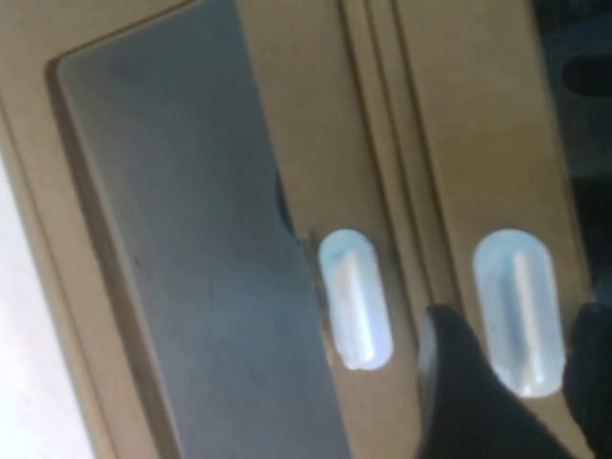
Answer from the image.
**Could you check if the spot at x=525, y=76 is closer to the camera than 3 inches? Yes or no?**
No

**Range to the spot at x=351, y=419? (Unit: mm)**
159 millimetres

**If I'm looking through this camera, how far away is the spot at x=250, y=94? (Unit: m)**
0.154 metres

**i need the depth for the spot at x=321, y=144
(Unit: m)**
0.144 metres

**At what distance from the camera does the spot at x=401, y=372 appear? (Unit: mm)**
150 millimetres

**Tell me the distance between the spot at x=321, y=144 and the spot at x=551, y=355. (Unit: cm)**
7.1 centimetres

